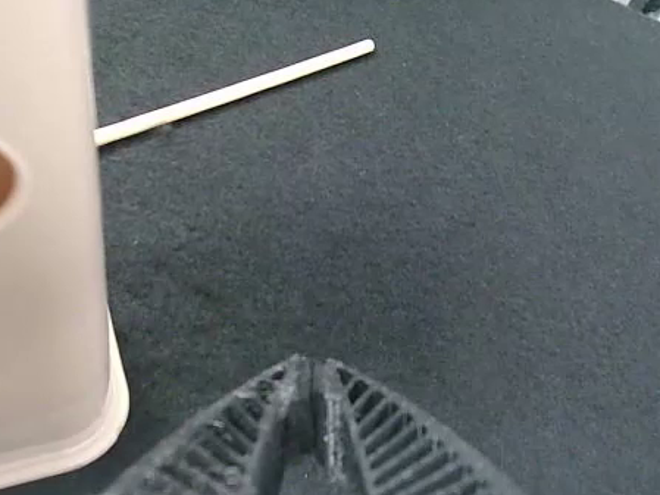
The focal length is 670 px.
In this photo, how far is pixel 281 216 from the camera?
0.238m

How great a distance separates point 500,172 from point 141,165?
0.142 meters

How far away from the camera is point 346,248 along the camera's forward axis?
0.772 ft

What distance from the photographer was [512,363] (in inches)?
8.69

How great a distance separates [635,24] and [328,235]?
25.6 cm

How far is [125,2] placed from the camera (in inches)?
11.46

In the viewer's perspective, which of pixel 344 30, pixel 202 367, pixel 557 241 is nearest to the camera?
pixel 202 367

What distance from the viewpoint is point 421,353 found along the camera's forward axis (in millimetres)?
216

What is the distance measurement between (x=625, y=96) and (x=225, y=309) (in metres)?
0.234

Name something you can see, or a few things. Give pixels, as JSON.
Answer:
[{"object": "basket wall", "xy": [0, 212]}]

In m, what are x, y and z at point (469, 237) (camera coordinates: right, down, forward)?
(0.053, -0.004, 0.250)

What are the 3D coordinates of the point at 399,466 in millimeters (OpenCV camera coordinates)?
(11, 34, 101)

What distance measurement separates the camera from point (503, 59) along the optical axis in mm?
325

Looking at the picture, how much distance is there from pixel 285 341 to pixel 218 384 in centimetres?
2.5

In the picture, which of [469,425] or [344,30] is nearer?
[469,425]

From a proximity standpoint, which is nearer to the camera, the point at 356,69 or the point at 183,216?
the point at 183,216

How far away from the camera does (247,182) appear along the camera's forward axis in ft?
0.801

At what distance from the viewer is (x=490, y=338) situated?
22.5 centimetres
